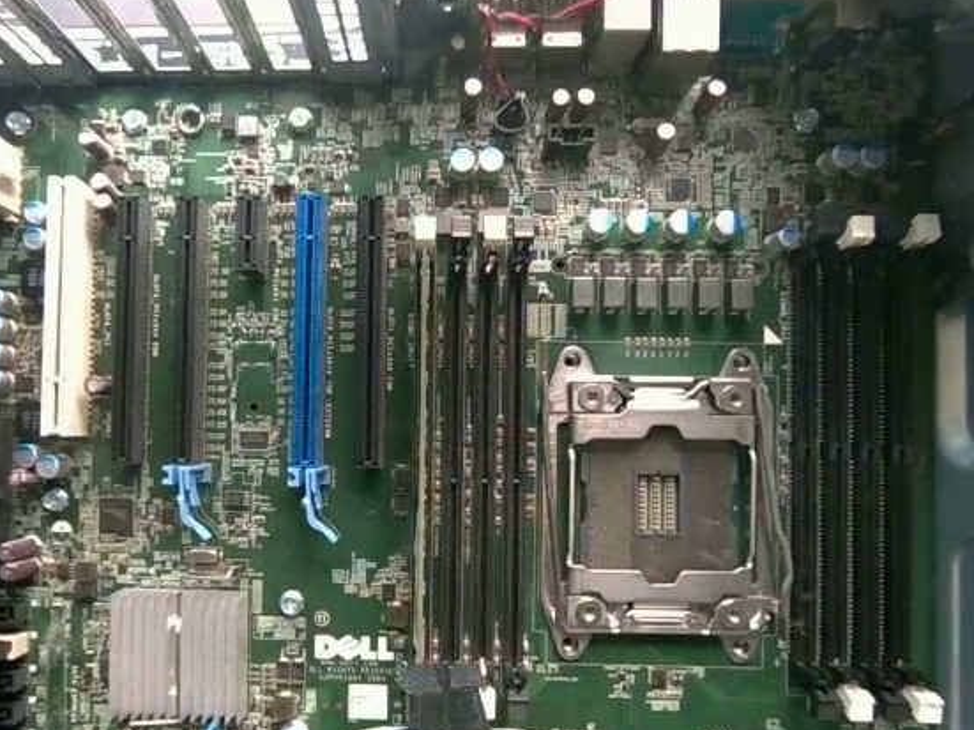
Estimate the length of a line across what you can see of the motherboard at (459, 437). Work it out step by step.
True size ≈ 30.6 cm
Edges: (20, 441), (927, 434)
Apparent size = sqrt((927 - 20)^2 + (441 - 434)^2) = 907 px
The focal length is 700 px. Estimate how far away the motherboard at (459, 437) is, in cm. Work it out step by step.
Depth = focal length * true size / apparent size = 700 * 30.6 / 907 = 23.6 cm
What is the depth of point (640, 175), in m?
0.235
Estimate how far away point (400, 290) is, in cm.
23.7
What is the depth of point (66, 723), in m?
0.237
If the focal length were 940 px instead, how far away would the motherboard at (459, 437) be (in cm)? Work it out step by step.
Depth = focal length * true size / apparent size = 940 * 30.6 / 907 = 31.7 cm
